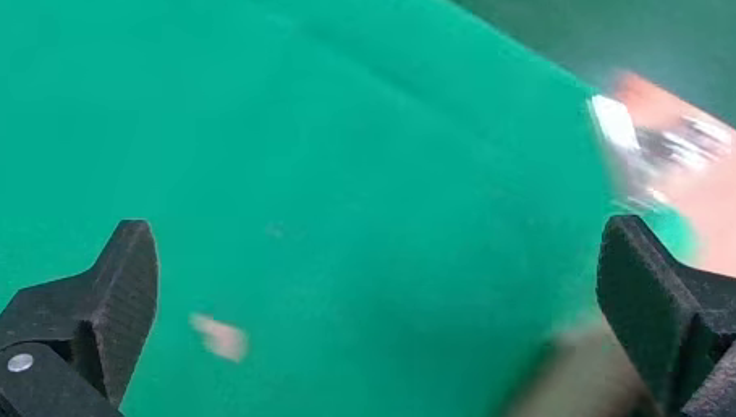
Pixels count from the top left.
[INFO] range to point (41,168): 0.477 meters
[INFO] range to point (471,157): 0.450 meters
[INFO] range to point (524,136): 0.450 meters
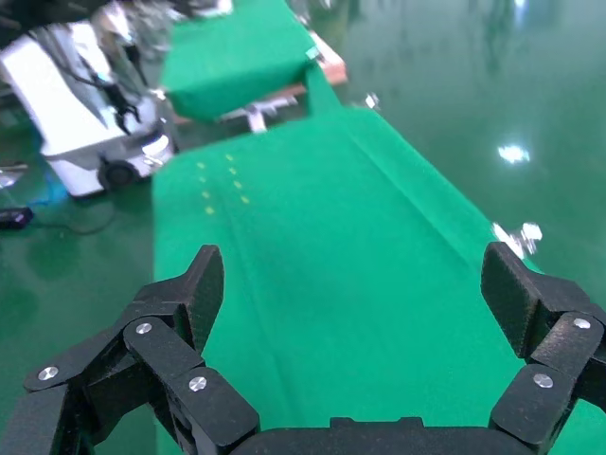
[INFO] range to point (437,274): 0.601 meters
[INFO] range to point (383,227): 0.696 meters
[INFO] range to point (235,169): 0.937 meters
